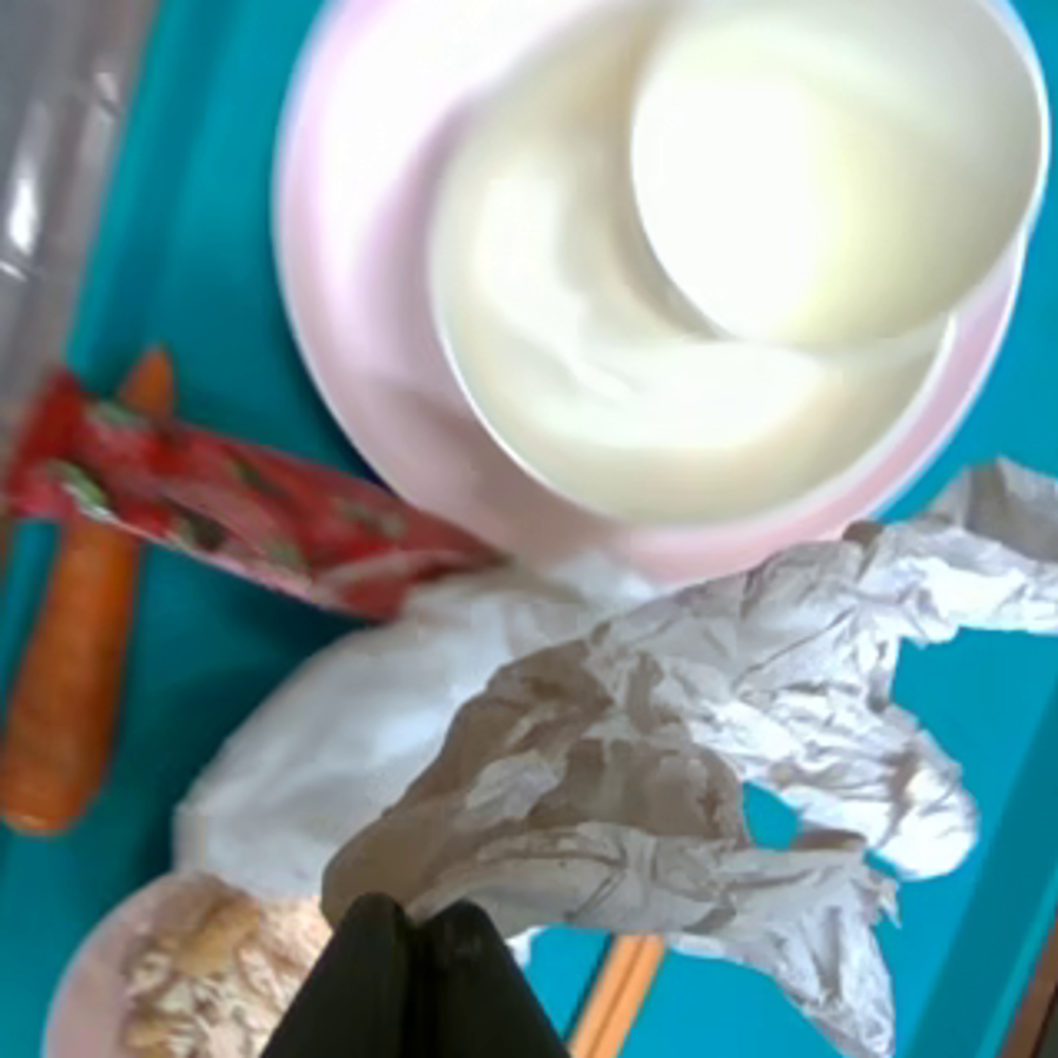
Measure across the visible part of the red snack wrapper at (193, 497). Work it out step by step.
Physical size ≈ 9.0 cm
Opposite edges: (24, 438), (424, 579)
Apparent size = √((424 - 24)² + (579 - 438)²) = 424 px
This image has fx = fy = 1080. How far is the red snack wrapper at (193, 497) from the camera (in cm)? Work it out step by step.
Distance = focal length × physical size / apparent size = 1080 × 9.0 / 424 = 22.9 cm
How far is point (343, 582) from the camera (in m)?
0.235
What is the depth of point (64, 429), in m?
0.219
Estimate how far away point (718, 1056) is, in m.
0.318
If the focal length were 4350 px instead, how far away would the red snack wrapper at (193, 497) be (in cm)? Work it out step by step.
Distance = focal length × physical size / apparent size = 4350 × 9.0 / 424 = 92.3 cm
